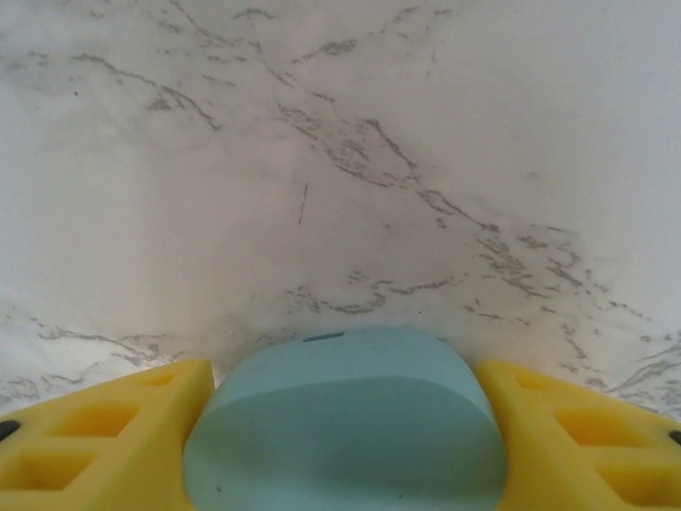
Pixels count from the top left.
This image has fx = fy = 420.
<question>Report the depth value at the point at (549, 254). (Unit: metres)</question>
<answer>around 0.084 m</answer>
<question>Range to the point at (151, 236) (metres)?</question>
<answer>around 0.091 m</answer>
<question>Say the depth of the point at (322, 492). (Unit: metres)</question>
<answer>around 0.072 m</answer>
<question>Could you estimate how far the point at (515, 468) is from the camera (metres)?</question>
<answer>around 0.069 m</answer>
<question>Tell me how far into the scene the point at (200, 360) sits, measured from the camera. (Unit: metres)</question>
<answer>around 0.088 m</answer>
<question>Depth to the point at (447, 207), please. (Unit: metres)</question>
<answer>around 0.083 m</answer>
